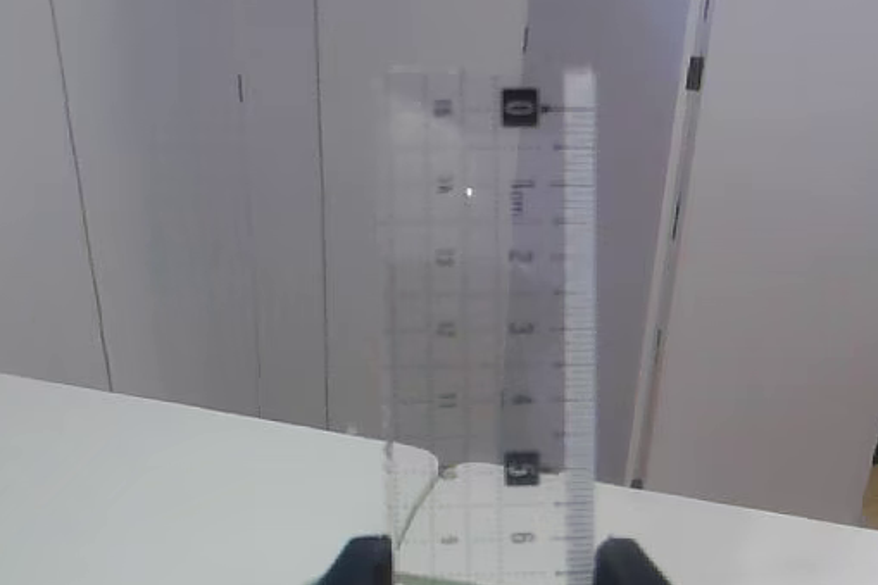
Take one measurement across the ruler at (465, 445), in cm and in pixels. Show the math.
Real size ≈ 2.9 cm
Opposite edges: (387, 445), (594, 445)
Size in pixels = 594 - 387 = 207 px
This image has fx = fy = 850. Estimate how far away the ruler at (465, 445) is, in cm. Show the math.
Depth = focal length · real size / size in pixels = 850 · 2.9 / 207 = 11.9 cm
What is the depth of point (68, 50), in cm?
117.4
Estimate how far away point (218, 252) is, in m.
1.659
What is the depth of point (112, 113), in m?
1.290
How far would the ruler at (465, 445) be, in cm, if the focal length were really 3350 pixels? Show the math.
Depth = focal length · real size / size in pixels = 3350 · 2.9 / 207 = 46.9 cm
